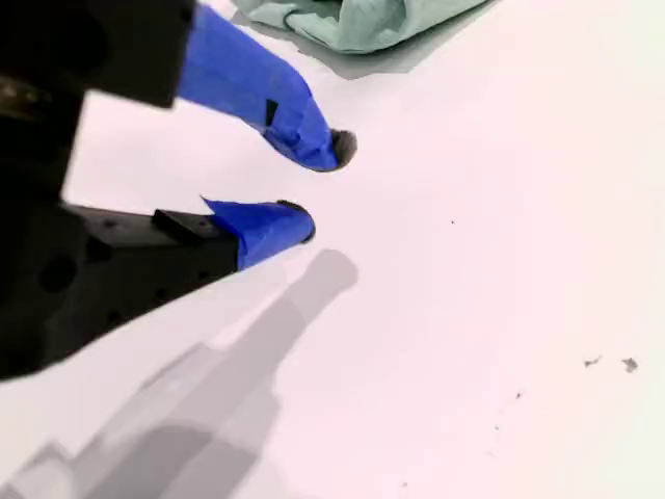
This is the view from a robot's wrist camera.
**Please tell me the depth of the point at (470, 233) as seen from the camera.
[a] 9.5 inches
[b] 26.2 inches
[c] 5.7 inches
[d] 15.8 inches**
[c] 5.7 inches

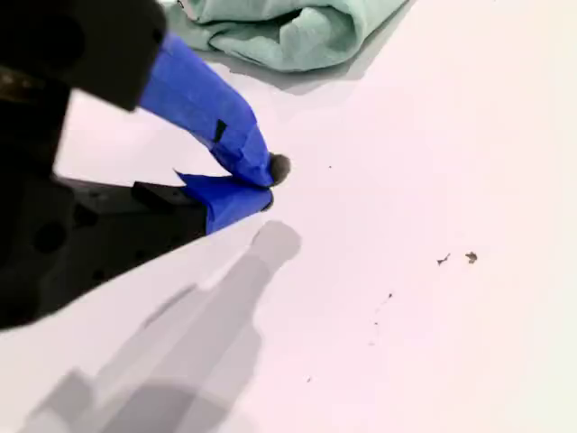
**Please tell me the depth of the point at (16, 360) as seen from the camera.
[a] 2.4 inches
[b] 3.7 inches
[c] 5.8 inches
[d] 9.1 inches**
[c] 5.8 inches

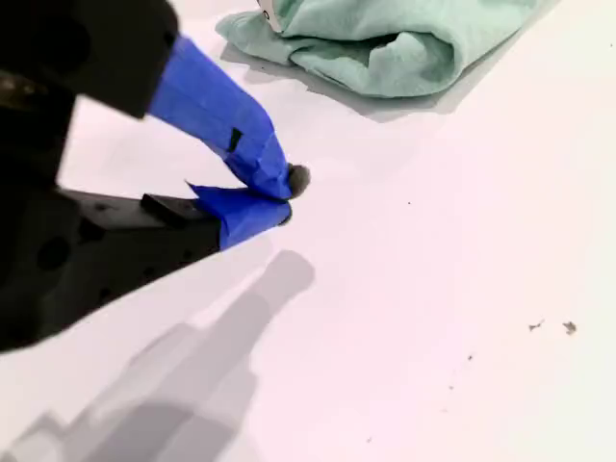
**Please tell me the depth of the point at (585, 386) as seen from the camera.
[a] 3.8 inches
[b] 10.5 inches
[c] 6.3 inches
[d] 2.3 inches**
[a] 3.8 inches

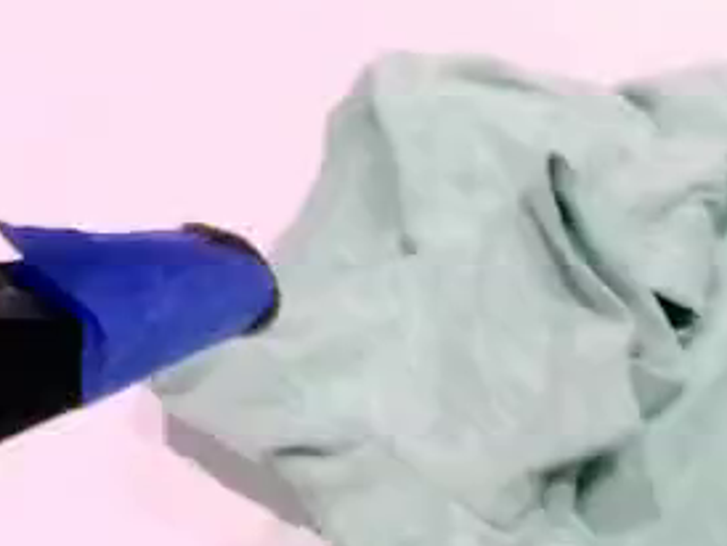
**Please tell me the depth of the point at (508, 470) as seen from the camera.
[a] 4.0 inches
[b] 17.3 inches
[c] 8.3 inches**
[c] 8.3 inches

